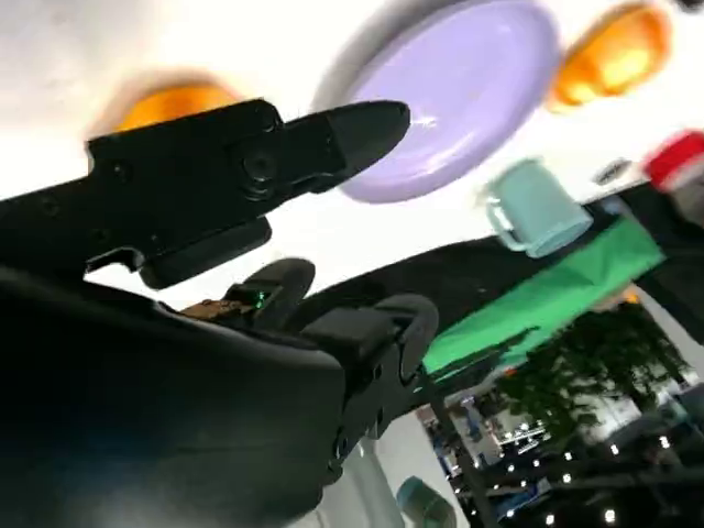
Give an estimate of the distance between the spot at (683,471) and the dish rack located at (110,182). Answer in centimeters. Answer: can't see any dish rack
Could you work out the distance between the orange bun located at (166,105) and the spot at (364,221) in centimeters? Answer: 27cm
